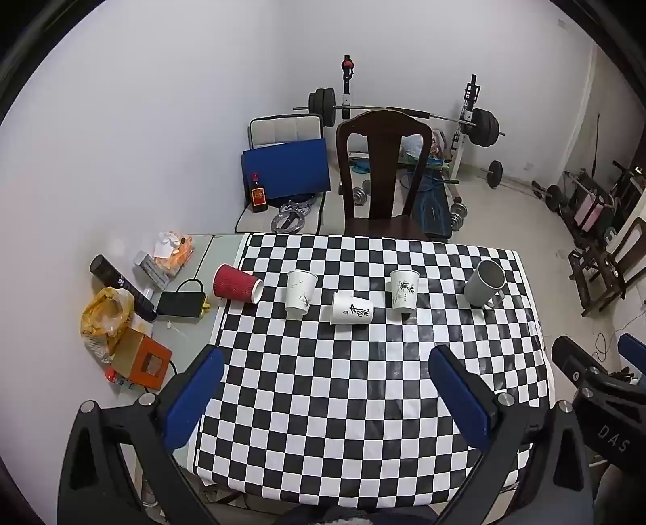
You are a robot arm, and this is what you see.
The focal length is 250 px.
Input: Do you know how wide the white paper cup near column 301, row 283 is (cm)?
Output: About 5.8 centimetres
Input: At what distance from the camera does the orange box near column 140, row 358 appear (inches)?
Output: About 15.8 inches
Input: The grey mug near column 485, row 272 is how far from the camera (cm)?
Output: About 51.7 centimetres
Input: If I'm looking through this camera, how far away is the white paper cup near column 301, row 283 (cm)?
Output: About 53.9 centimetres
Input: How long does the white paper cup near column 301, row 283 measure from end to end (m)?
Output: About 0.095 metres
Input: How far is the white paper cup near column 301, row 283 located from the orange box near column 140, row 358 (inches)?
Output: About 16.0 inches
